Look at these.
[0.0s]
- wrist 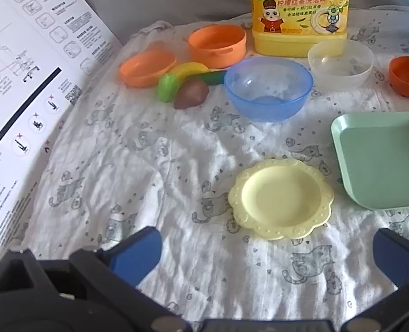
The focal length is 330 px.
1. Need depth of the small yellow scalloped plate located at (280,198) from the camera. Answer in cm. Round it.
32
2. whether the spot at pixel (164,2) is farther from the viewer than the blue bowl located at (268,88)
yes
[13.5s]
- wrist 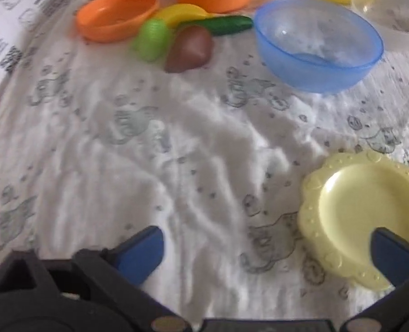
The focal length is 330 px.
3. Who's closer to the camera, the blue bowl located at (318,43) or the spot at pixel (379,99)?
spot at pixel (379,99)
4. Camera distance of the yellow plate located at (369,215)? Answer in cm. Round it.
19
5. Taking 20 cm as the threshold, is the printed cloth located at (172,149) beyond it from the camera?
yes
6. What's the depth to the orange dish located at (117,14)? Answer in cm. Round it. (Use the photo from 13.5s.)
34
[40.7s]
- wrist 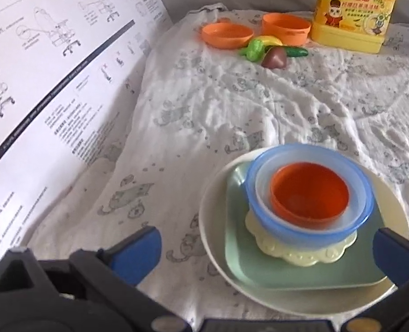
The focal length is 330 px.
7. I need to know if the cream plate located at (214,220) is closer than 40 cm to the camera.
yes
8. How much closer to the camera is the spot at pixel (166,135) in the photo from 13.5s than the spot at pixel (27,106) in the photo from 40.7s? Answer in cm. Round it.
10
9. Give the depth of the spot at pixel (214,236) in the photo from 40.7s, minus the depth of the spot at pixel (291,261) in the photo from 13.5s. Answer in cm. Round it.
9
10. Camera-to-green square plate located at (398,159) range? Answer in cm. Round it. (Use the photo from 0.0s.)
32
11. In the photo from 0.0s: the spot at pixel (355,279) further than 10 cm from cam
yes
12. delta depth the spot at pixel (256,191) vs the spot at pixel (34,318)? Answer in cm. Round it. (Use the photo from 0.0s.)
26
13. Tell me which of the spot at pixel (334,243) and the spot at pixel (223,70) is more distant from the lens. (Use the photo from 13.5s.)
spot at pixel (223,70)
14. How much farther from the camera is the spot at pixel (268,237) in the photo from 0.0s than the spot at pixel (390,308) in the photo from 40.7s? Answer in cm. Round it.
22
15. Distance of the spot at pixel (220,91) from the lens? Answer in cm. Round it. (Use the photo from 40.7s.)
46
